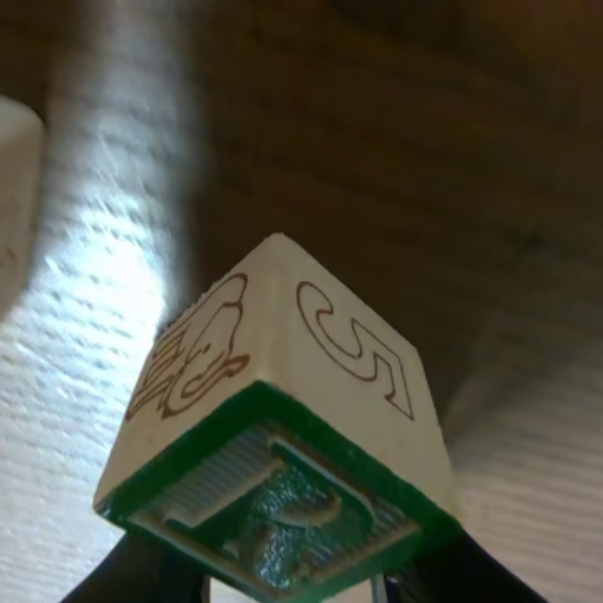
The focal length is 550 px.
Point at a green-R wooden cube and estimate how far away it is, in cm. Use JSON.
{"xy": [275, 469], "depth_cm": 5.5}
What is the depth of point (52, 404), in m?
0.092
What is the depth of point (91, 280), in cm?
7.9
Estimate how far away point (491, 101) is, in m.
0.063
